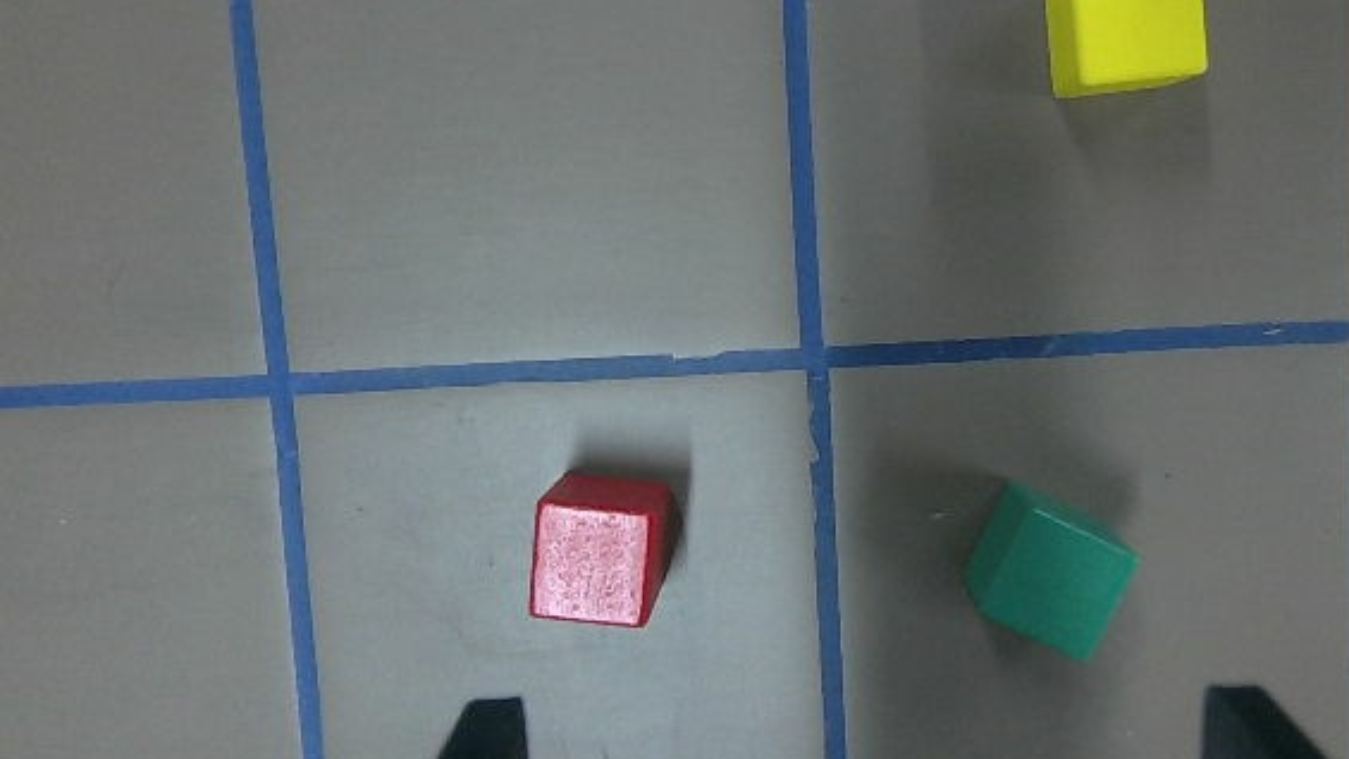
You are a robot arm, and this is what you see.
is the red block thinner than 2.2 centimeters across
Format: JSON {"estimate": false}
